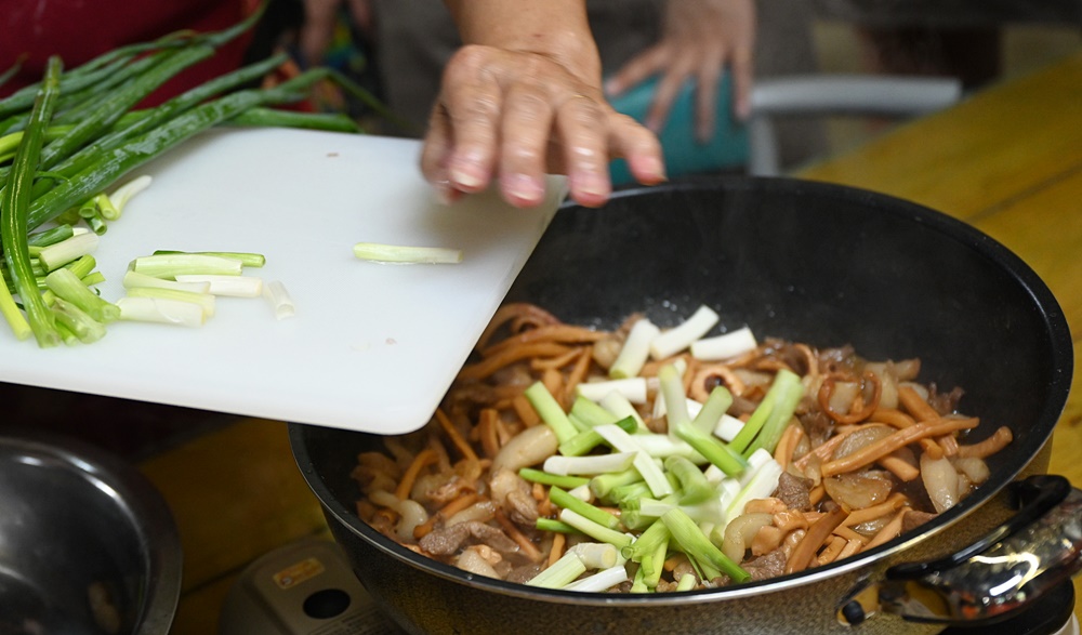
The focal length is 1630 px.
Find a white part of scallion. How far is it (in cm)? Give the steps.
Pixel: (186, 265)
Opposite edges: (132, 264), (242, 266)
Size in pixels = √((242 − 132)² + (266 − 264)²) = 110 px
Actual size ≈ 4.9 cm
Depth = focal length × actual size / size in pixels = 1630 × 4.9 / 110 = 72.6 cm
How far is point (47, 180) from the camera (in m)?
0.760
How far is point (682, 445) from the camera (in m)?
0.773
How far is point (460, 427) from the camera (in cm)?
82.2
